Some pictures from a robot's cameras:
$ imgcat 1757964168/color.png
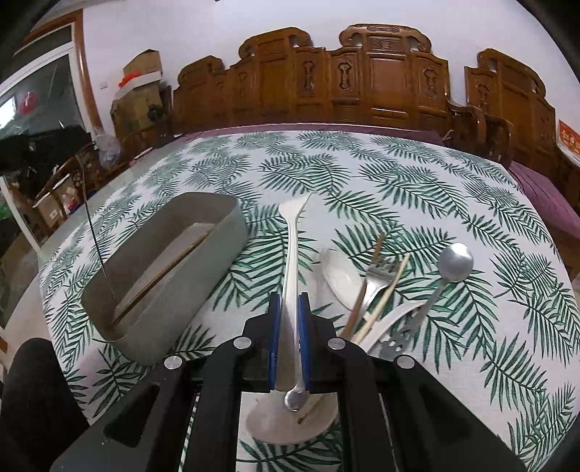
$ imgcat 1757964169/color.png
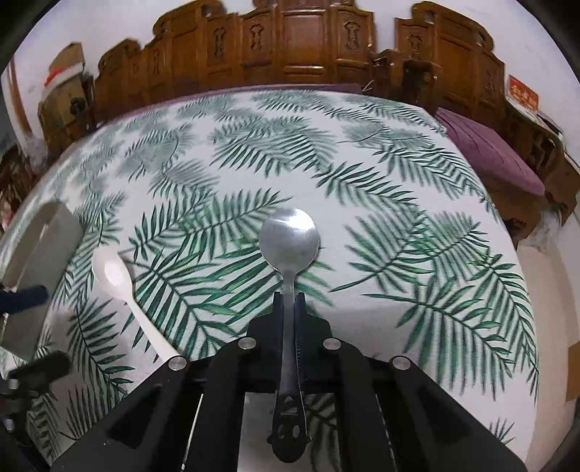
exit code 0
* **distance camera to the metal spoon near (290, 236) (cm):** 16.9
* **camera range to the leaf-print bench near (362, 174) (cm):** 22.5
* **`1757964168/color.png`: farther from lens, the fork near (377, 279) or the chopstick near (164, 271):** chopstick
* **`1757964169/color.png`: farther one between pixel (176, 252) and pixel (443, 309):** pixel (176, 252)
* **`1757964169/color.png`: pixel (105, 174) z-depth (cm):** 29.0
